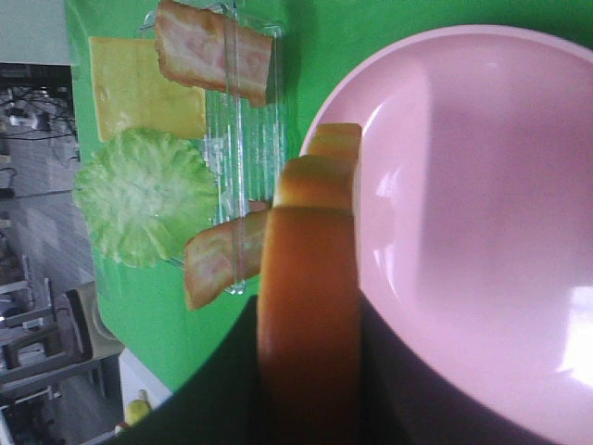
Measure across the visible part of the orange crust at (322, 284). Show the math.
True size: about 1.8 cm
Endpoints: (259, 284), (358, 284)
Size in the image = 358 - 259 = 99 px
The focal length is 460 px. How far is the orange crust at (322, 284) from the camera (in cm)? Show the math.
Depth = focal length * true size / size in the image = 460 * 1.8 / 99 = 8.4 cm
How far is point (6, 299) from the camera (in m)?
5.167
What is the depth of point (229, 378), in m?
0.079
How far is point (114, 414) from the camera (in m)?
3.485
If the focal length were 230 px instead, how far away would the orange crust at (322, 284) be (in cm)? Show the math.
Depth = focal length * true size / size in the image = 230 * 1.8 / 99 = 4.2 cm
